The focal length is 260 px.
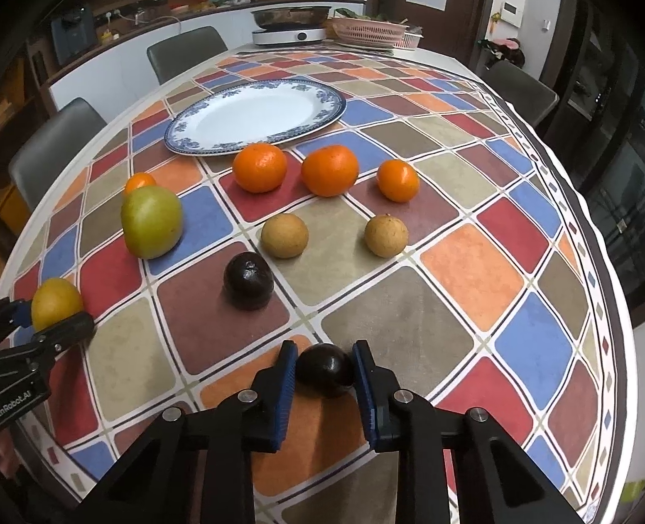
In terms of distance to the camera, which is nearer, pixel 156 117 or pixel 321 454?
pixel 321 454

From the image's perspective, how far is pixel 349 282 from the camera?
147 mm

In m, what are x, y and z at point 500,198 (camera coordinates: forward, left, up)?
(0.199, -0.171, 0.065)

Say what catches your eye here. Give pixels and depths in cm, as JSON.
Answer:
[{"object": "dark fruit", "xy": [324, 369], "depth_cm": 9.9}, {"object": "green apple", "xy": [151, 222], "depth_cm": 12.7}]

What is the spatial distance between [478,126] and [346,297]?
34.7 centimetres

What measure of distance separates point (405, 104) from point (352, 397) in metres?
0.358

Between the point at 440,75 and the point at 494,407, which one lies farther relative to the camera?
the point at 440,75

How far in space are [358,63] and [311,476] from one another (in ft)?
2.108

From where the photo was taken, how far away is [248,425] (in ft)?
0.207

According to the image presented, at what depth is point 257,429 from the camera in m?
0.062

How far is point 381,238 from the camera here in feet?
0.467

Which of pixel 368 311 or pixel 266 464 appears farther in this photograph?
pixel 368 311

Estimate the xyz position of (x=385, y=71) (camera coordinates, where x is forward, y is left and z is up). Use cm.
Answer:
(40.6, -12.6, 39.4)

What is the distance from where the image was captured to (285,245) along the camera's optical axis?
13.9 centimetres

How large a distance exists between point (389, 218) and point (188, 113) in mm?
306

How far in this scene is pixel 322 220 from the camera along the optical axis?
17.2cm

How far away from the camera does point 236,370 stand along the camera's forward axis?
0.388ft

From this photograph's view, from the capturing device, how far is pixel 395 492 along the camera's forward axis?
0.083 metres
